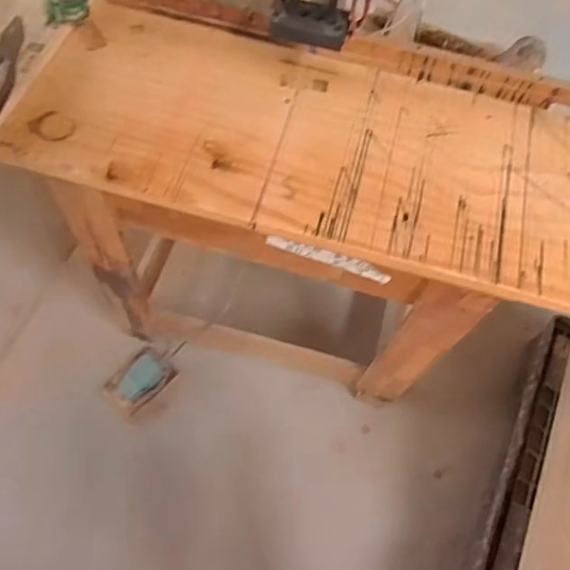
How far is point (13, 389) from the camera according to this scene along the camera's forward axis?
131.8cm

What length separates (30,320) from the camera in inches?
53.78

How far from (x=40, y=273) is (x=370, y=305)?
900 mm

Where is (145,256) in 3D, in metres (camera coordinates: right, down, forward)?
(-0.357, -0.072, 1.340)

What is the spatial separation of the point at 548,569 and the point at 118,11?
123.5 centimetres

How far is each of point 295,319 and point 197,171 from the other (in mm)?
857

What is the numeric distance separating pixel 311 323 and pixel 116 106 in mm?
877

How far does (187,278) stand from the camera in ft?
4.76

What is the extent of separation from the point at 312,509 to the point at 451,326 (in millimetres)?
670

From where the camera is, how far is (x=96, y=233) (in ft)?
3.04

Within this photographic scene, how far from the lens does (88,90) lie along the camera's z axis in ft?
2.38

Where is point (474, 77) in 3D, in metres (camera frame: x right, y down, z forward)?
(0.278, -0.304, 0.785)

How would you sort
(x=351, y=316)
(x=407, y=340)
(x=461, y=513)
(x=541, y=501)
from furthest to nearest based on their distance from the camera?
(x=351, y=316) → (x=461, y=513) → (x=541, y=501) → (x=407, y=340)

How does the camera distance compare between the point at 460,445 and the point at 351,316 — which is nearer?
the point at 460,445

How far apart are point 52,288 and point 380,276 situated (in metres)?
0.94

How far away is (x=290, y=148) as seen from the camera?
2.332 ft

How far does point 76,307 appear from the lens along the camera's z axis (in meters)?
1.39

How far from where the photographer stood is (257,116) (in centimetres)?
73.0

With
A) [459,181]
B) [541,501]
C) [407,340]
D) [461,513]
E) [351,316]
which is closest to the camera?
[459,181]

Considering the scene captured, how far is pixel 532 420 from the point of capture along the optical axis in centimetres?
124.5

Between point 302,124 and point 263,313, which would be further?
point 263,313

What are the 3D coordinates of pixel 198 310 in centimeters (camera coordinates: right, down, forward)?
(-24.5, 7.3, 148.3)

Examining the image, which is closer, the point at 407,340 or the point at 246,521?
the point at 407,340
